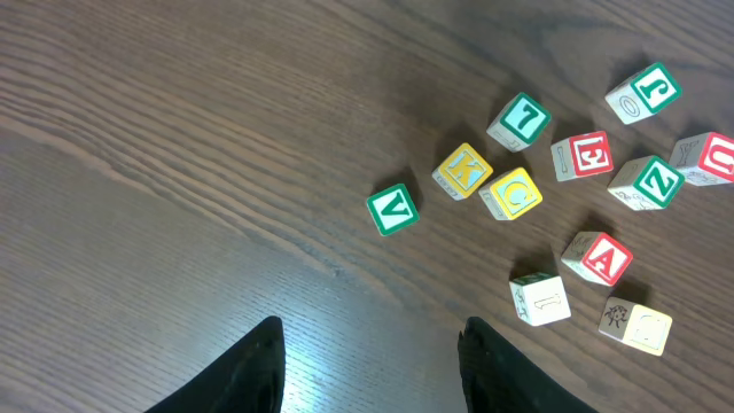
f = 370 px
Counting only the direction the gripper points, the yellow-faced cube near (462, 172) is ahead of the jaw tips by 18.4 centimetres.
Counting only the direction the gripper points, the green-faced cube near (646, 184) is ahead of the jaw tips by 18.1 centimetres.
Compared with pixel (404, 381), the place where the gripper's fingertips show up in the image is higher.
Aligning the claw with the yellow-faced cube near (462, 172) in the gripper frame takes 6.8 centimetres right and 2.5 centimetres down.
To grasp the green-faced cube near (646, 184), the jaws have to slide right.
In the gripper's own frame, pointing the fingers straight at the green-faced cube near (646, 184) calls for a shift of 20.4 centimetres right and 3.2 centimetres down.
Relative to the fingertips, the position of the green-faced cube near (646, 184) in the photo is higher.
